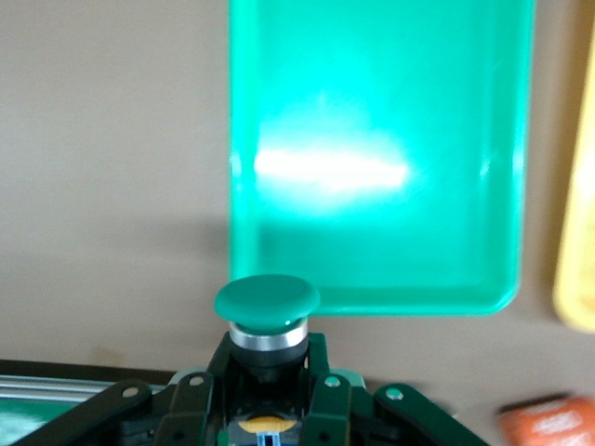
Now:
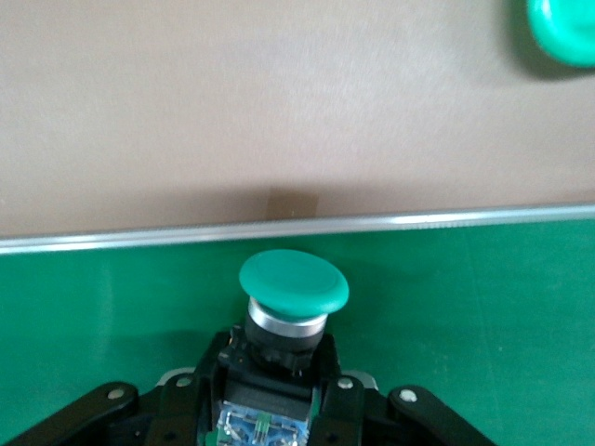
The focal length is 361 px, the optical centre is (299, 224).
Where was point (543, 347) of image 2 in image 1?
out of view
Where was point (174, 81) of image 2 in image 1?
[41, 273]
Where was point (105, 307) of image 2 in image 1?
out of view
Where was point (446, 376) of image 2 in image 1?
out of view
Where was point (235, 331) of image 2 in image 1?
moved
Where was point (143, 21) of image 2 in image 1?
[27, 237]
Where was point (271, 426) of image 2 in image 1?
out of view
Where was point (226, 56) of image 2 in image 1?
[75, 265]
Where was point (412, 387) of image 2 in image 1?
on the gripper
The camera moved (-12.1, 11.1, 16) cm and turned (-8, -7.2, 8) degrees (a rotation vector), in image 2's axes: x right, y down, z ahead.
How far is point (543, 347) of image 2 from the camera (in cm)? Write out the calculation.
Same point in image 1: out of view, so can't triangulate
Depth ≈ 14.8 cm
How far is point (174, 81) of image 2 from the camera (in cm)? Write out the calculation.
Same point in image 1: (41, 273)
Lens distortion: small
Without the rotation = (41, 273) rotated by (8, 7.2, -8) degrees = (112, 250)
Parallax in y = 250 - 81 = 169 px
Pixels from centre = 250 - 224 = 26 px
Depth = (focal length * move down - pixels from centre * move ahead) / parallax = (361 * 11.1 - 26 * 16) / 169 = (4007.1 - 416) / 169 = 3591.1 / 169 = 21.2 cm
